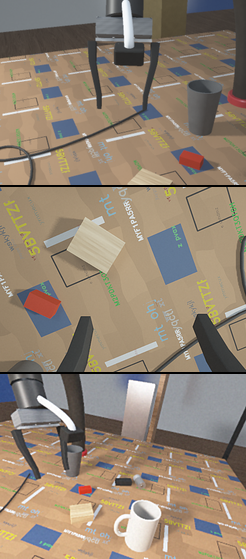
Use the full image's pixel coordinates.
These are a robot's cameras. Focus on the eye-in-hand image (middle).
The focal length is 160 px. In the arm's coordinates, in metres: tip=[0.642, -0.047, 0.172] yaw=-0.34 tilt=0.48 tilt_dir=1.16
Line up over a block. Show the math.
Block: pixel (95, 245)
Going straight down, the gripper lands at: (131, 281)
Error right in the picture ≈ -0.048 m
Error up in the picture ≈ 0.054 m
Picture right, in the arm's axes = (cos(yaw), sin(yaw)) = (cos(-0.34), sin(-0.34)) = (0.943, -0.333)
Picture up, in the arm's axes = (-sin(yaw), cos(yaw)) = (0.333, 0.943)
Move = error right * picture right + error up * picture up = -0.048 * (0.943, -0.333) + 0.054 * (0.333, 0.943) = (-0.027, 0.067) m
Target = tip + move = (0.642, -0.047) + (-0.027, 0.067) = (0.615, 0.020) m
Length of the move = sqrt((-0.027)^2 + 0.067^2) = 0.072 m
Lined up before moving (within 0.02 m)? 0.072 >= 0.02, so no
